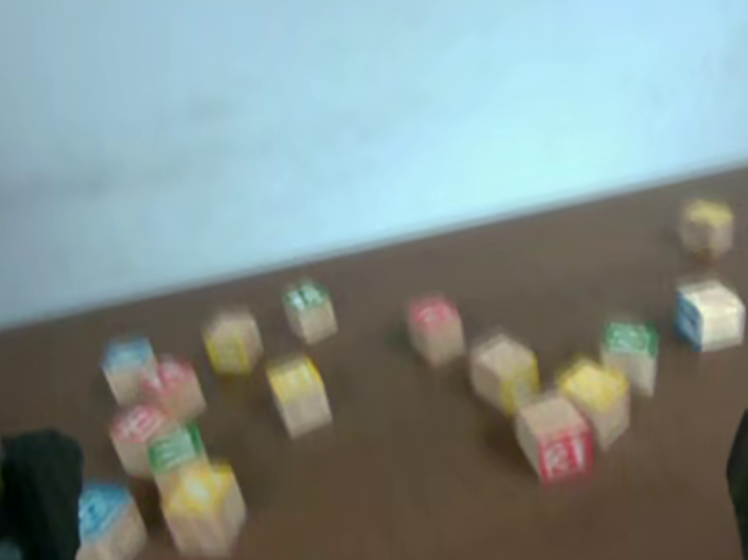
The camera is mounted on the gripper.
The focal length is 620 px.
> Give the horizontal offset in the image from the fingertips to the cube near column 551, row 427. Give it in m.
right 0.092 meters
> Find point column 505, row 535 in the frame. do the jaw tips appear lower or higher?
higher
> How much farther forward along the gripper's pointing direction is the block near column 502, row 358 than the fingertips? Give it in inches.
10.1 inches
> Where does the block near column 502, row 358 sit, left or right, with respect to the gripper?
right
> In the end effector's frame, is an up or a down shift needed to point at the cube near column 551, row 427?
down
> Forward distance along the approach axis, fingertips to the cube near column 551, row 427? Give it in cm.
18.9 centimeters
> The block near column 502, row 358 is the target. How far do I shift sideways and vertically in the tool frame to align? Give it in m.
right 0.076 meters / down 0.174 meters
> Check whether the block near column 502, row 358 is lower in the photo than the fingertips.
no
